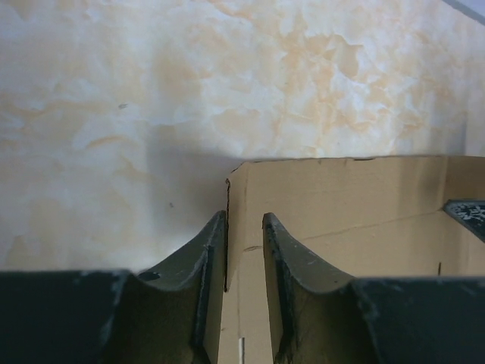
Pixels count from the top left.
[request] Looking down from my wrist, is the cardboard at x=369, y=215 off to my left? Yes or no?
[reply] No
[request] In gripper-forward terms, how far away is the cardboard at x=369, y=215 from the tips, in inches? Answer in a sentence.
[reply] The fingertips would draw even with the cardboard at x=369, y=215 after a forward move of 2.5 in.
